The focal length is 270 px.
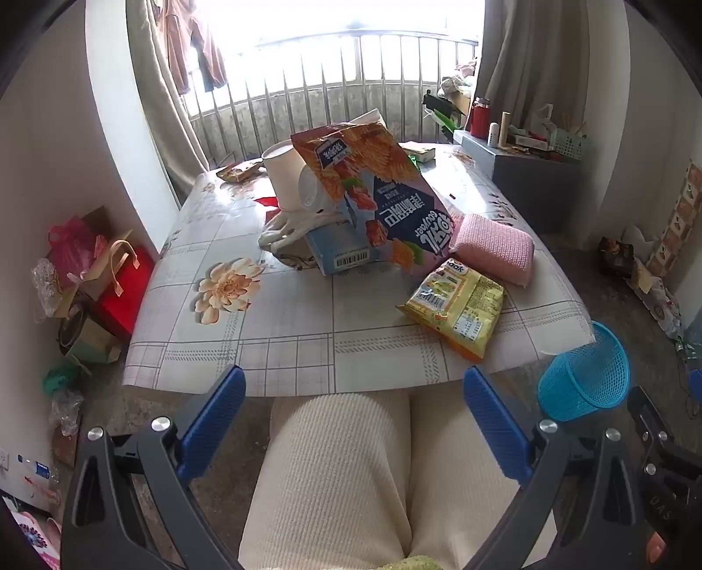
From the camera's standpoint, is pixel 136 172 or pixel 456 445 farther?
pixel 136 172

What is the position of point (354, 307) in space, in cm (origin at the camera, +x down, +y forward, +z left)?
(1.2, 28.5, -0.3)

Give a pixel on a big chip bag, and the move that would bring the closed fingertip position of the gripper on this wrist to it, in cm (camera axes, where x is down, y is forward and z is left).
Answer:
[373,193], offset (-14.8, 15.3, -2.5)

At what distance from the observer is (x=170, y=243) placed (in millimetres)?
418

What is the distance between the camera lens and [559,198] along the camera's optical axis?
93.1cm

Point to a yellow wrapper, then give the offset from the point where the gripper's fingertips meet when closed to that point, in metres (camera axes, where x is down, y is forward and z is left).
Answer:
[456,303], offset (-0.028, 0.122, -0.104)

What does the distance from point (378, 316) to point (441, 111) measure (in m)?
1.67

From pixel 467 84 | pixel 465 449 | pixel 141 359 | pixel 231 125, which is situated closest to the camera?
pixel 465 449

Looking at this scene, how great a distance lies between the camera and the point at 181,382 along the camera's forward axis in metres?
0.23

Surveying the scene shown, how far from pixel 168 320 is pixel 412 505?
35.4 centimetres

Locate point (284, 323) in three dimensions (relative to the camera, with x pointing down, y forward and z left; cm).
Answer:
(2.9, 27.6, 6.9)

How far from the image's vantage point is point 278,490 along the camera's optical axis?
0.579 ft

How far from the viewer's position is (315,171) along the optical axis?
0.26 meters

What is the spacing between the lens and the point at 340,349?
252mm

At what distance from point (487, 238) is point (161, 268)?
19.14 inches

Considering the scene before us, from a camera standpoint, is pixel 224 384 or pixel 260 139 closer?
pixel 224 384

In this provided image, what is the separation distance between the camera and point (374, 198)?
0.924ft

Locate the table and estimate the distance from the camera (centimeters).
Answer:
[272,351], 25.4 centimeters

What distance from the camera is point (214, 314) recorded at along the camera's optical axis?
0.956ft

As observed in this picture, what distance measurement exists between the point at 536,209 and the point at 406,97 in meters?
1.45

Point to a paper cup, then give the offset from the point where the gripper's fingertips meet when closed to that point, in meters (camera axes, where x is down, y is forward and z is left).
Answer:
(285, 176), offset (-0.192, 0.193, 0.086)
